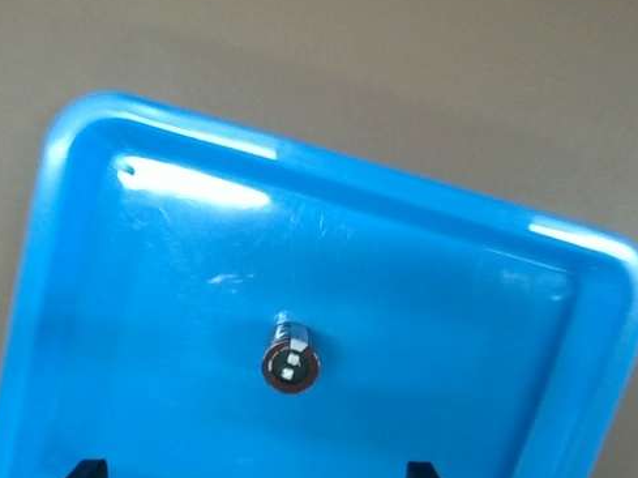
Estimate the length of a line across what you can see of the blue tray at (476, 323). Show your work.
Real size ≈ 33.4 cm
Edges: (14, 304), (592, 461)
Apparent size = √((592 - 14)² + (461 - 304)²) = 599 px
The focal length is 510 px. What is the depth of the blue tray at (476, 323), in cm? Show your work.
Distance from the camera = focal length × real size / apparent size = 510 × 33.4 / 599 = 28.4 cm
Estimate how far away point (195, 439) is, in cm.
31.2
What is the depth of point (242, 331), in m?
0.301
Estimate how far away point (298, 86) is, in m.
0.279
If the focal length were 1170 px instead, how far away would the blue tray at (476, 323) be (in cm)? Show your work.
Distance from the camera = focal length × real size / apparent size = 1170 × 33.4 / 599 = 65.2 cm
